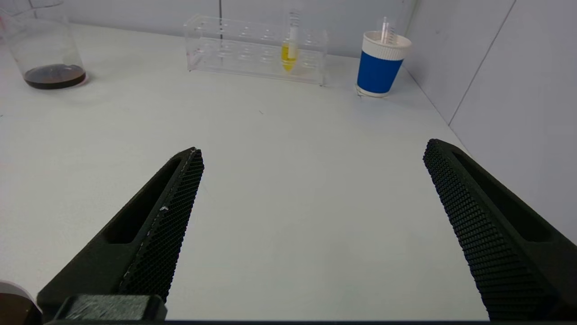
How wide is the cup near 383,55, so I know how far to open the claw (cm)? 6.3 cm.
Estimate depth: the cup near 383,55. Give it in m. 0.456 m.
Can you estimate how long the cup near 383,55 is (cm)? 8.9 cm.
